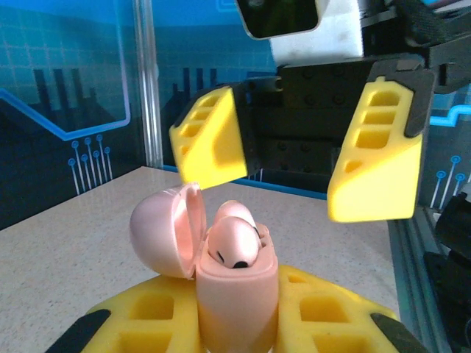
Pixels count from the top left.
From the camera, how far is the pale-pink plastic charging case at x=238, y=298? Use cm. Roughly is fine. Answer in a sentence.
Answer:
The pale-pink plastic charging case at x=238, y=298 has a depth from the camera of 6 cm.
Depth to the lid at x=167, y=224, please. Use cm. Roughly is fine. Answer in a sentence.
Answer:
The distance between the lens and the lid at x=167, y=224 is 6 cm.
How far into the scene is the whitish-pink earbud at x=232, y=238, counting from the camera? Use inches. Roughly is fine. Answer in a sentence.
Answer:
The whitish-pink earbud at x=232, y=238 sits 3 in from the camera.
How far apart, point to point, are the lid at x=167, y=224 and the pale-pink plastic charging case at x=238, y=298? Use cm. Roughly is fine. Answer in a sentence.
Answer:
Measured in 3D, the distance from the lid at x=167, y=224 to the pale-pink plastic charging case at x=238, y=298 is 2 cm.
